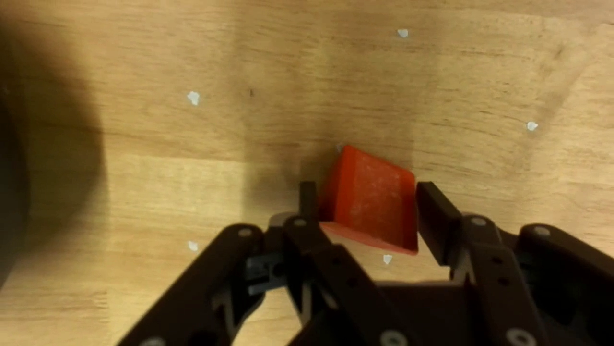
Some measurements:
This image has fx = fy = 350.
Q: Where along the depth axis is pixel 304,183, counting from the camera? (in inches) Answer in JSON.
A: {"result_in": 6.2}
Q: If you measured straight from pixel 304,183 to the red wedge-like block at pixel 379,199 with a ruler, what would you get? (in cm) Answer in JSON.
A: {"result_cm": 3.5}
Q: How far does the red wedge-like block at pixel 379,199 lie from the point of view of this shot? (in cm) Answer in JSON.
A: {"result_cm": 15.9}
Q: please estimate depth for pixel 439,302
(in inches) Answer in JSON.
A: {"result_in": 3.5}
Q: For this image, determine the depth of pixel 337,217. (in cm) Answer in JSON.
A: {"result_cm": 14.9}
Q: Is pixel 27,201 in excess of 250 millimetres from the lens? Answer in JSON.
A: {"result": false}
